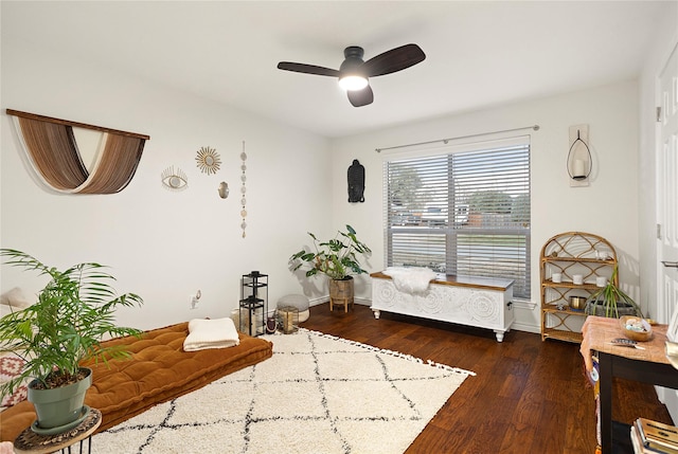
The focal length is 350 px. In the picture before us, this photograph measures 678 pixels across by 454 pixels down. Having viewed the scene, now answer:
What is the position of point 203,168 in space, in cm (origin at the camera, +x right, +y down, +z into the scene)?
(-146, -63, 380)

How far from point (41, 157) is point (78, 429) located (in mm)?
2287

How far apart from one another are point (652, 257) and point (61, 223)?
4526 millimetres

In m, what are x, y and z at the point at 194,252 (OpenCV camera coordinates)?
(-1.52, 0.27, 3.70)

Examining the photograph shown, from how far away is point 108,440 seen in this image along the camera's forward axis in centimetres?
196

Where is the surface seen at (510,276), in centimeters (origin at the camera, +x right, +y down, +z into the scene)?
(198, 58, 408)

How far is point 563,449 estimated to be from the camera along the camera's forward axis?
189cm

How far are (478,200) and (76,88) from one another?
4.17 metres

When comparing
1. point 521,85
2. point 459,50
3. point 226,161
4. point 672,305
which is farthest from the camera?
point 226,161

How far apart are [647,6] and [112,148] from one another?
13.2 feet

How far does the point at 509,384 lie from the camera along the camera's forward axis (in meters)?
2.64

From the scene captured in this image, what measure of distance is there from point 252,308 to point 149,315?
0.96m

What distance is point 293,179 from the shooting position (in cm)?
487

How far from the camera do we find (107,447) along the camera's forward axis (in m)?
1.90

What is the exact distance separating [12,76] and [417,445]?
3.68 meters

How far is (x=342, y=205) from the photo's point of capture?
5.46m

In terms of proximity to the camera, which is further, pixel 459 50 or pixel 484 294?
pixel 484 294

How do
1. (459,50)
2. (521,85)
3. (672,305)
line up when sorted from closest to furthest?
(672,305) → (459,50) → (521,85)

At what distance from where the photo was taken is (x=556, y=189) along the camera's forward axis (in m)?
3.70

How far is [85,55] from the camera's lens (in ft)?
9.30

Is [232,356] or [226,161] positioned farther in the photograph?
[226,161]

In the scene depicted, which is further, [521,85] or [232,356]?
[521,85]

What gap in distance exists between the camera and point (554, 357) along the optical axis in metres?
3.16
